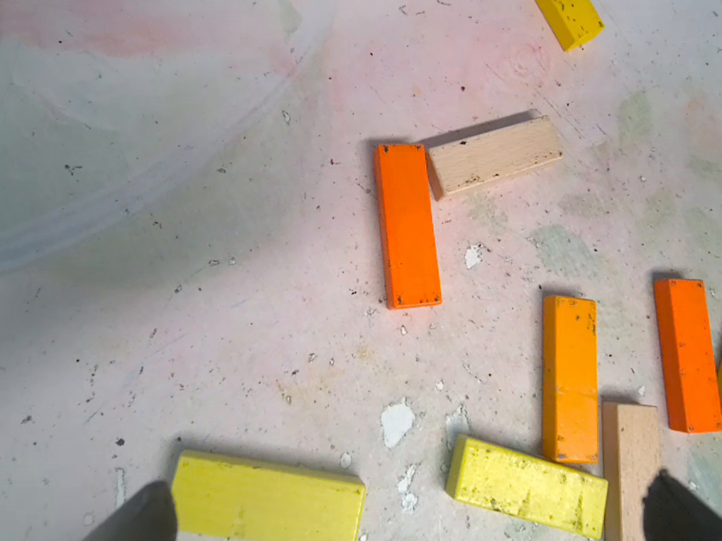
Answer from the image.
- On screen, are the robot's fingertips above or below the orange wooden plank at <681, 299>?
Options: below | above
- below
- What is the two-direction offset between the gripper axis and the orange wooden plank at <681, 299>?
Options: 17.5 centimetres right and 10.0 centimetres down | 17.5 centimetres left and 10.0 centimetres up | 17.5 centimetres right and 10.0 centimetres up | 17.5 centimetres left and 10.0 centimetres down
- 17.5 centimetres right and 10.0 centimetres down
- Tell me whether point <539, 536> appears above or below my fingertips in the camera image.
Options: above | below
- below
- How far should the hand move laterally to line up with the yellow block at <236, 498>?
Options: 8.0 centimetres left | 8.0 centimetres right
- 8.0 centimetres left
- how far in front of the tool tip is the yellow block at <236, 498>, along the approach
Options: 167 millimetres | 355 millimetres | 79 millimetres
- 79 millimetres
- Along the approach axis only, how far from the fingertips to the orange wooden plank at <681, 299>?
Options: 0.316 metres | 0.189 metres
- 0.189 metres
